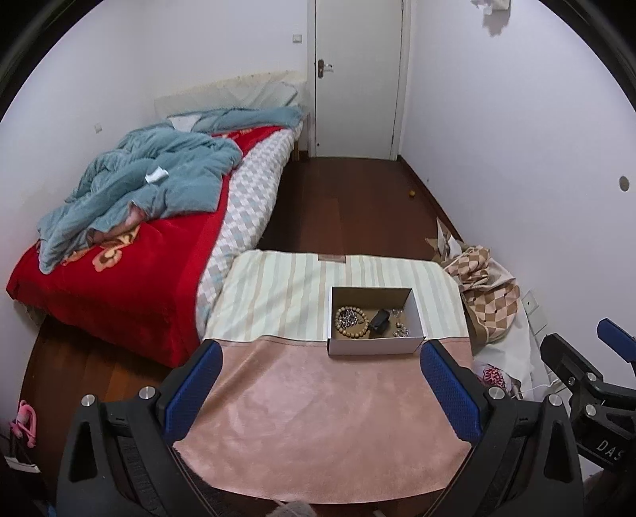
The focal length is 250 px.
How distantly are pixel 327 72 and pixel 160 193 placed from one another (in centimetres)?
191.4

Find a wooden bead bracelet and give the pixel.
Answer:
[350, 318]

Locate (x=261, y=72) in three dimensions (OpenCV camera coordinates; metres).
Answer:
(-0.519, -1.757, 1.607)

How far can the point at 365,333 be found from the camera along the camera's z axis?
49.0 cm

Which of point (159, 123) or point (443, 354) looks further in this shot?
point (159, 123)

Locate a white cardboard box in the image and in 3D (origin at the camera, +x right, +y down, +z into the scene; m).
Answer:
(374, 345), at (0.099, 0.138, 0.425)

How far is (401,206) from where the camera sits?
1.700 meters

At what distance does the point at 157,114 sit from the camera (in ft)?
5.628

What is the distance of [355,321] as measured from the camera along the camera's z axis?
20.09 inches

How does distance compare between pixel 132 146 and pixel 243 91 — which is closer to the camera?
pixel 132 146

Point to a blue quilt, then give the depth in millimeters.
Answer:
(151, 179), 731 millimeters

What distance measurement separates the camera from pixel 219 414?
14.22 inches

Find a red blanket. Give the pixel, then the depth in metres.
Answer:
(119, 263), 0.546 metres

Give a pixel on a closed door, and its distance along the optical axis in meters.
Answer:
(356, 76), 1.699 meters

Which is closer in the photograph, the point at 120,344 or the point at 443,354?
the point at 443,354

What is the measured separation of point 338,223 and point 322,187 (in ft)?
1.594

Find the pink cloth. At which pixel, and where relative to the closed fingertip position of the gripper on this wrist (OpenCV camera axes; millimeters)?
[318, 418], offset (-2, 224, 241)

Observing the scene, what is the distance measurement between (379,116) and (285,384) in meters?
2.425

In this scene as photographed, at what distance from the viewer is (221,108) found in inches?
70.00

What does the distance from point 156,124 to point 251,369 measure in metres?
2.023

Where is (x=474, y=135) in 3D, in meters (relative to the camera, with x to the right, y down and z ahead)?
(0.863, -0.747, 1.005)

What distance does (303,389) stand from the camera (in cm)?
41.0

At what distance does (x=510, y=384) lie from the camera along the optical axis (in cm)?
59.4
